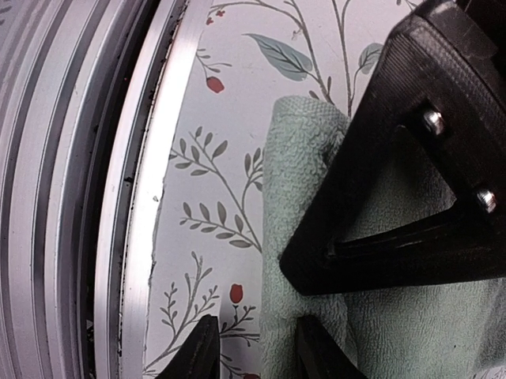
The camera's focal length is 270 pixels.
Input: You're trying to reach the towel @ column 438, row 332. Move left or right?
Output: Right
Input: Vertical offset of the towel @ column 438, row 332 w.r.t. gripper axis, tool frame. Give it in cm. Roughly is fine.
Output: Down by 2cm
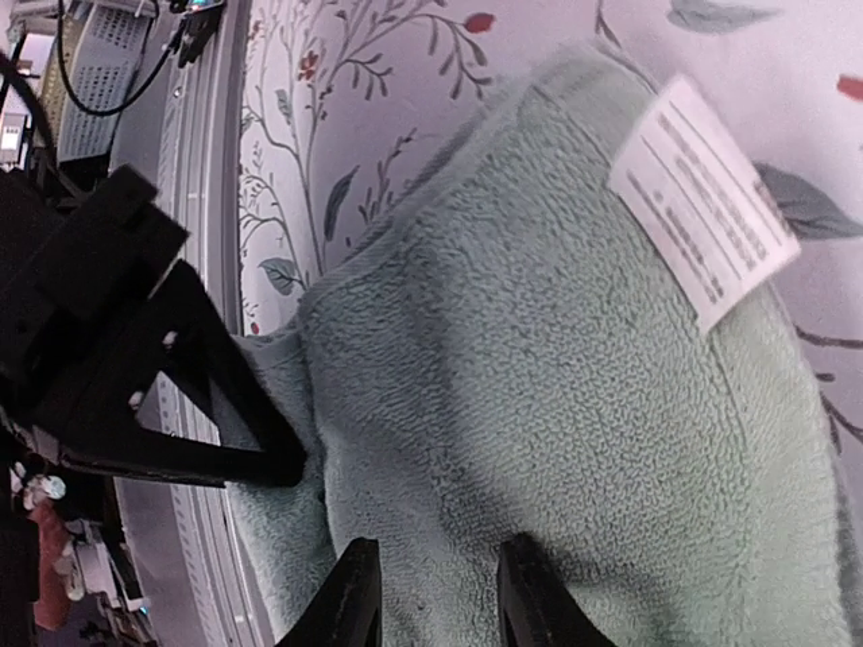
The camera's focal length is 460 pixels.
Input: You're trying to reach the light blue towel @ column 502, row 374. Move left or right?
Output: Right
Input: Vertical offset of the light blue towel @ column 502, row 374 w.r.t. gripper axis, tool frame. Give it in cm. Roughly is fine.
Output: Up by 3cm
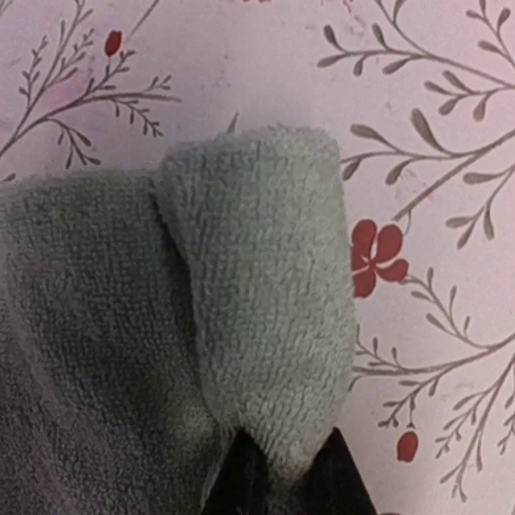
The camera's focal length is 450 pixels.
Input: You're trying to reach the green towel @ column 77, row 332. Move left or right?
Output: Left
